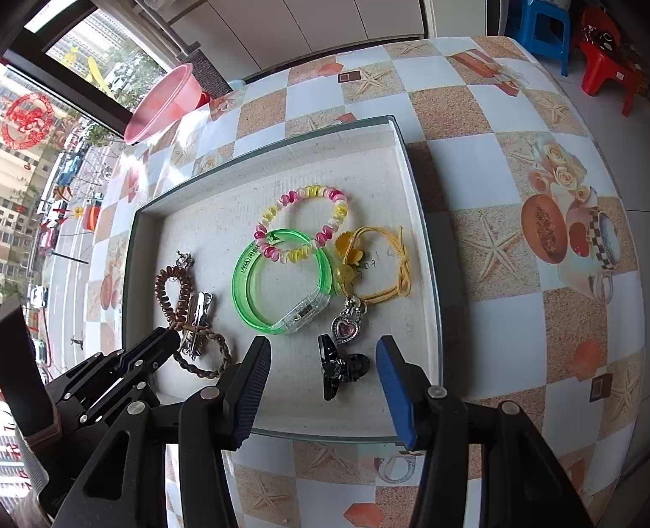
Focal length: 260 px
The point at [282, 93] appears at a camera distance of 26 centimeters.
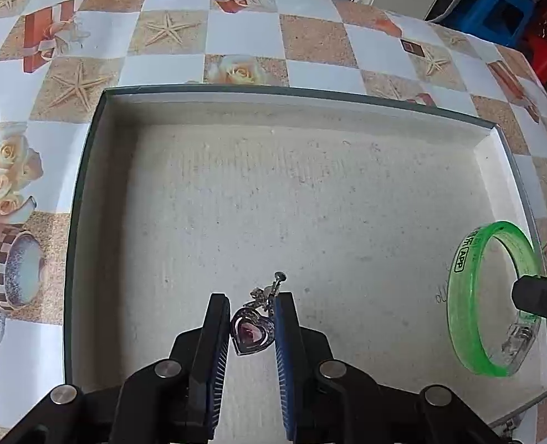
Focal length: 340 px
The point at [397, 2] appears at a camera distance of 109 centimeters.
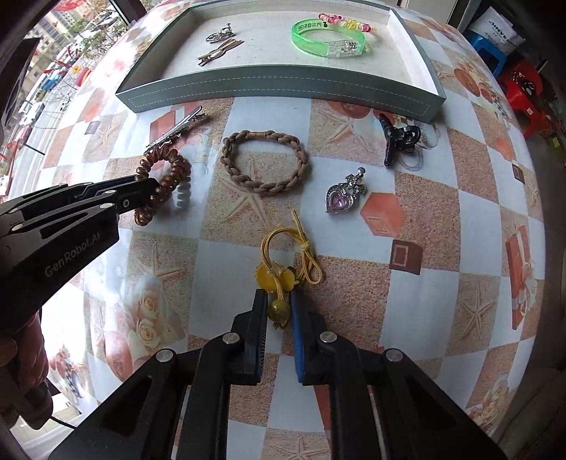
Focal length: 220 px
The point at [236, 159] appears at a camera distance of 14 centimeters.
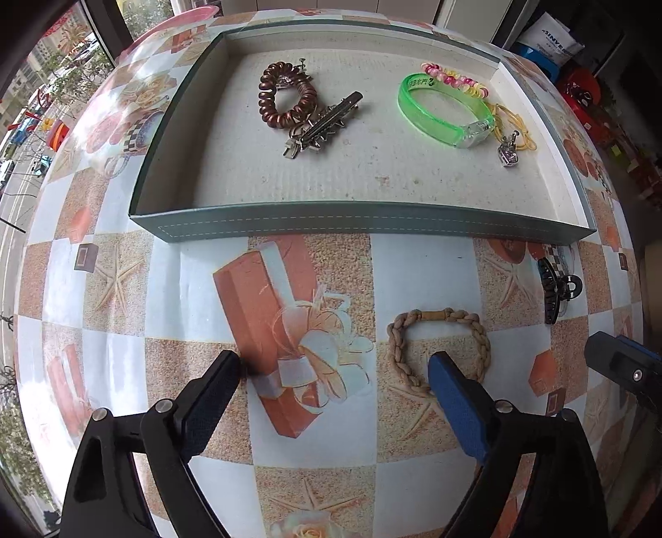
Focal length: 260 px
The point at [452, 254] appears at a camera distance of 13 centimeters.
